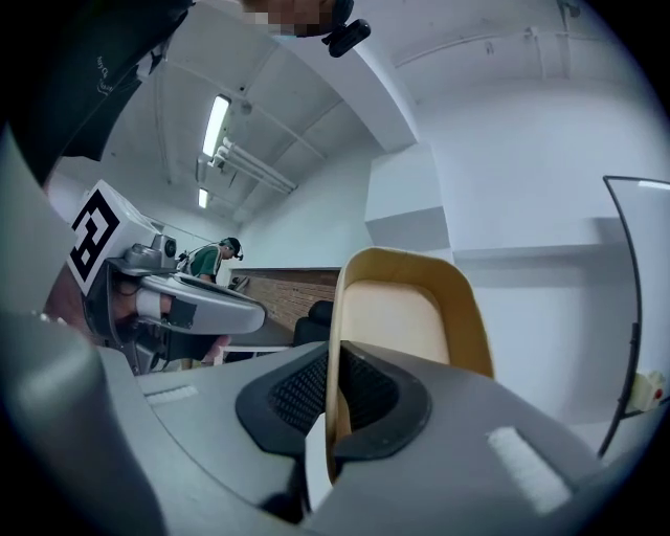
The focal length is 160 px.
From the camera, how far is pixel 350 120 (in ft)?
4.692

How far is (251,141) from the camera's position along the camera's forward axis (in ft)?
6.326

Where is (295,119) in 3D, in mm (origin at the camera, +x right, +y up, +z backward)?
(-523, 1864, -1579)

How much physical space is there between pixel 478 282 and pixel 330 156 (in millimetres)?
2153

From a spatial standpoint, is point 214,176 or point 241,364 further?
point 214,176

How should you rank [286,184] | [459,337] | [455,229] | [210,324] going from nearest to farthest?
[210,324] → [459,337] → [455,229] → [286,184]

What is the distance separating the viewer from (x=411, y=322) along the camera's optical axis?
144 millimetres

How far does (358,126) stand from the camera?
147.1 cm

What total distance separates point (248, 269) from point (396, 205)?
3.230 metres

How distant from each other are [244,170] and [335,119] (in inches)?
59.88

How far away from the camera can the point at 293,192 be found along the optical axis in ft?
7.745

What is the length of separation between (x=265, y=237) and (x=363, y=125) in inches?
89.22

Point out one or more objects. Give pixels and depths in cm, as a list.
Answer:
- tan container [407,315]: 14.6 cm

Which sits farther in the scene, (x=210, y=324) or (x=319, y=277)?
(x=319, y=277)

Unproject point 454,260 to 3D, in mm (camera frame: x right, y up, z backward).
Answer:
(622, 21, -715)

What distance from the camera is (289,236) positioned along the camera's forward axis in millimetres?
1962

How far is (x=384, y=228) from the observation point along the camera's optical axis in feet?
2.610

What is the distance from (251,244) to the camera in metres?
3.208
